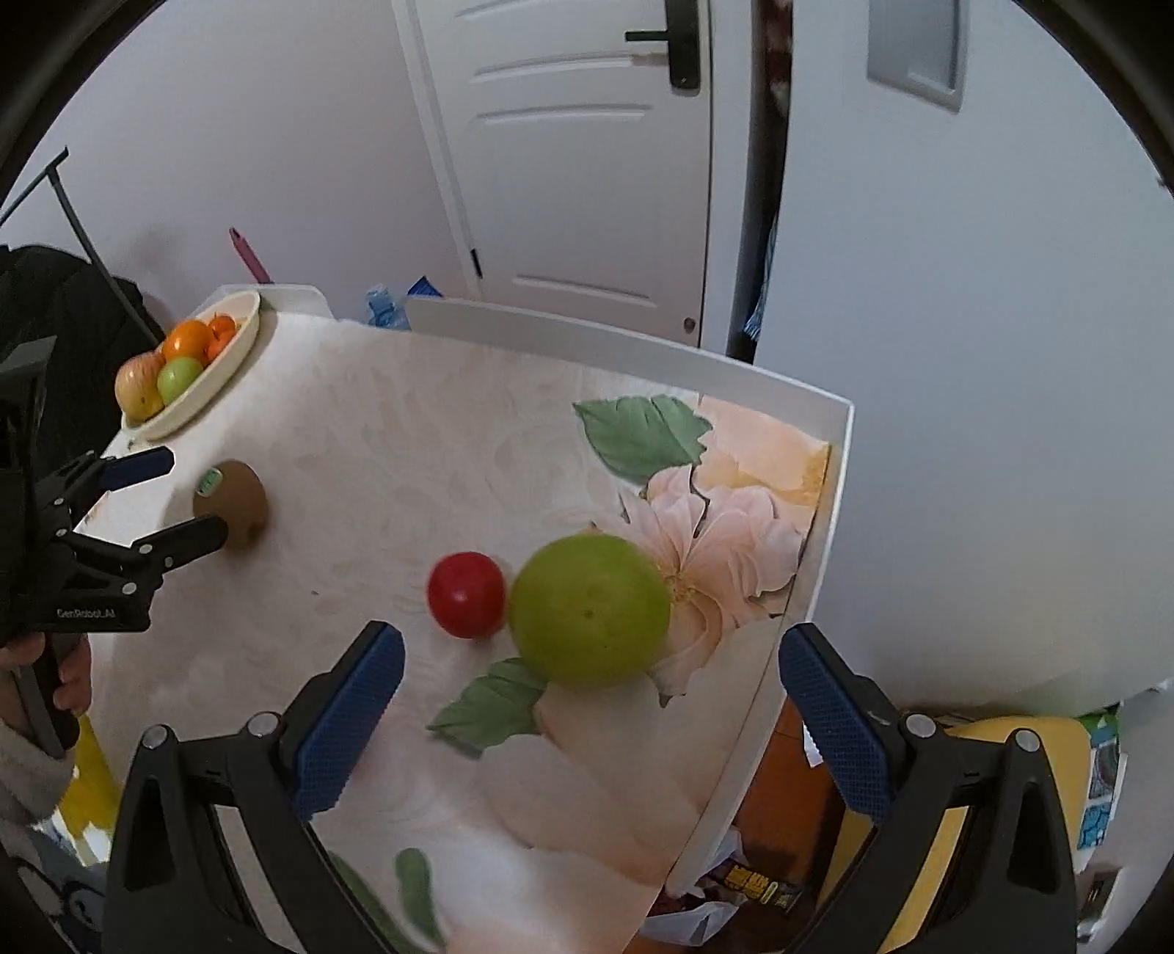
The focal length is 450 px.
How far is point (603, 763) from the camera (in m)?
0.137
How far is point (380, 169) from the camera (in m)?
0.861
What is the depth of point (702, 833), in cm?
10.4
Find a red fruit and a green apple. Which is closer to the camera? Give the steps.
Red fruit: at (468, 595), depth ≈ 15.4 cm
Green apple: at (589, 610), depth ≈ 12.2 cm
Compare the depths: 12.2 < 15.4
Closer: green apple
